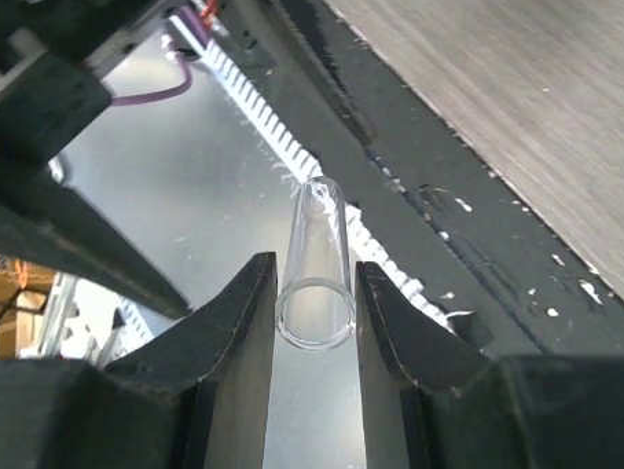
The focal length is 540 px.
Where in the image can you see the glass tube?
[318, 245]

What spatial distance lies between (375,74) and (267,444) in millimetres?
388

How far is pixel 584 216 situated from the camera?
1.022 ft

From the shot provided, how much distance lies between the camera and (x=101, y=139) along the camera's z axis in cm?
68.9

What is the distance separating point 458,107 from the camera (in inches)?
13.84

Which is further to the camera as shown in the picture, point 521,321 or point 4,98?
point 521,321

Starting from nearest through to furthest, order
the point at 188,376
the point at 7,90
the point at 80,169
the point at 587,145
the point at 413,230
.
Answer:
the point at 188,376 < the point at 7,90 < the point at 587,145 < the point at 413,230 < the point at 80,169

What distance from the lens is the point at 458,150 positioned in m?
0.36

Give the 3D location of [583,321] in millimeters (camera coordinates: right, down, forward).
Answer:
(165, 53, 324)

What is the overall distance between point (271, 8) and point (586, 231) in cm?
24.2

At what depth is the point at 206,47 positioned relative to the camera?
1.678 feet

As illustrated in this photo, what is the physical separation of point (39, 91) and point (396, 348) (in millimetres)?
144

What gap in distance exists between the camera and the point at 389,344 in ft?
0.28

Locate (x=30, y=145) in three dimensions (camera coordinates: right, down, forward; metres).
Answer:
(-0.096, -0.031, 0.184)

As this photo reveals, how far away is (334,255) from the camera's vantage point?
15.4 centimetres

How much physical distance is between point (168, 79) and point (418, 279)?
347 millimetres

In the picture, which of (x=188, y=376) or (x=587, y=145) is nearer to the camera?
(x=188, y=376)

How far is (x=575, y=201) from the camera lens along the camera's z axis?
12.34 inches
